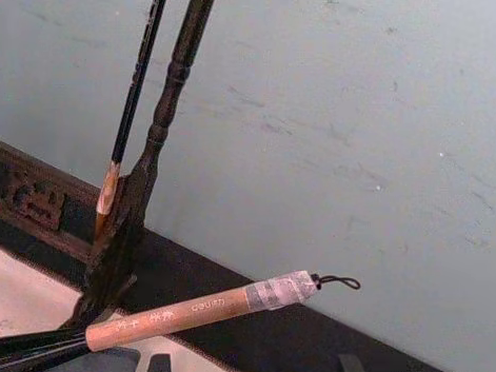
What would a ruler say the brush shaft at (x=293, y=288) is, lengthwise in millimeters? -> 115
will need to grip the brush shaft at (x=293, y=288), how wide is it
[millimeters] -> 13
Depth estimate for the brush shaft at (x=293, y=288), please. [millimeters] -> 198
